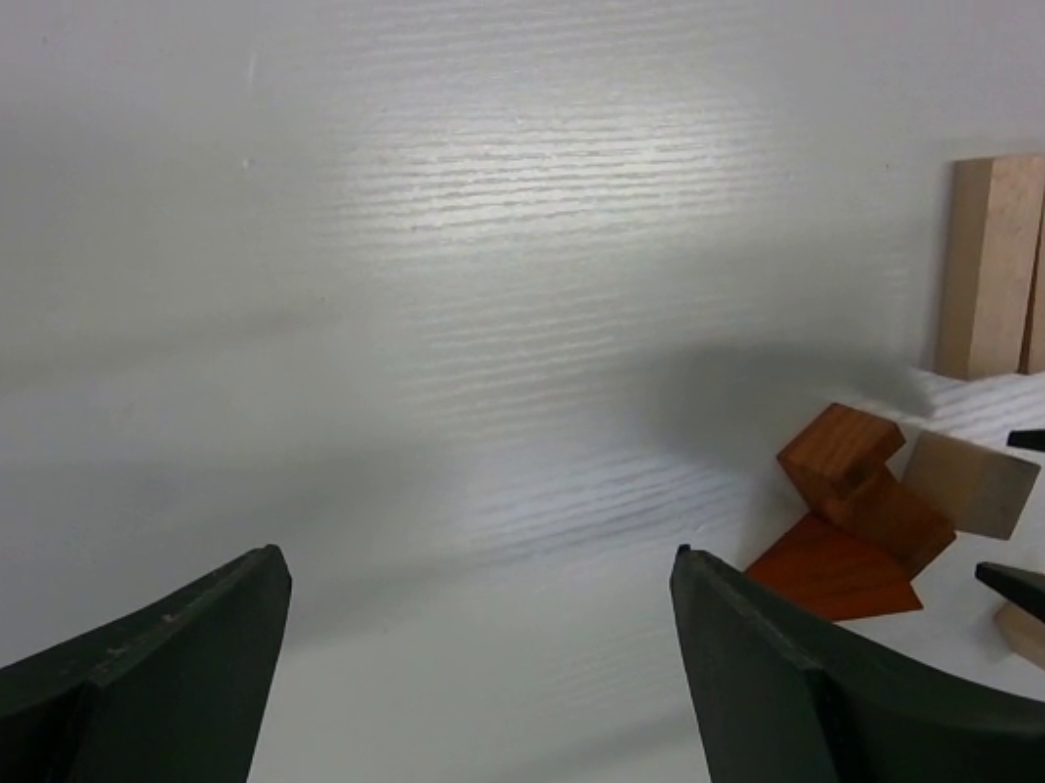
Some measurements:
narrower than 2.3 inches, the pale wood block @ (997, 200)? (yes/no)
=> yes
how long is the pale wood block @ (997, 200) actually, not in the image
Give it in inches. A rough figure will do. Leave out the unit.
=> 3
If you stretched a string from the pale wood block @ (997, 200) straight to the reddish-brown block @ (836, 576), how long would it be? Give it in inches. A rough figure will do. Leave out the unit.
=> 5
